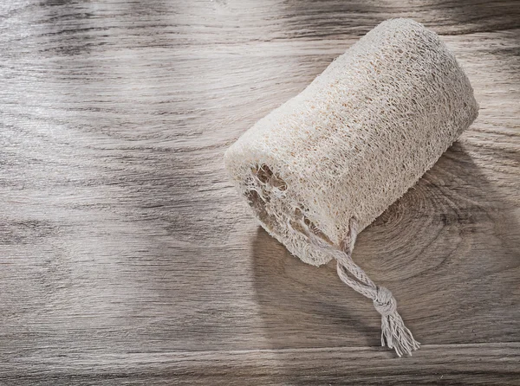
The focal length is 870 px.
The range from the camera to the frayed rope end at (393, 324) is 19.5 inches.
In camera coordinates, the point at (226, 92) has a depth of 22.7 inches.
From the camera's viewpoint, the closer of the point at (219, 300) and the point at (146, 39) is the point at (219, 300).
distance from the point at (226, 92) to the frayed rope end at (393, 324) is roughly 7.5 inches
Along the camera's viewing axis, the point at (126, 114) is 22.5 inches out.
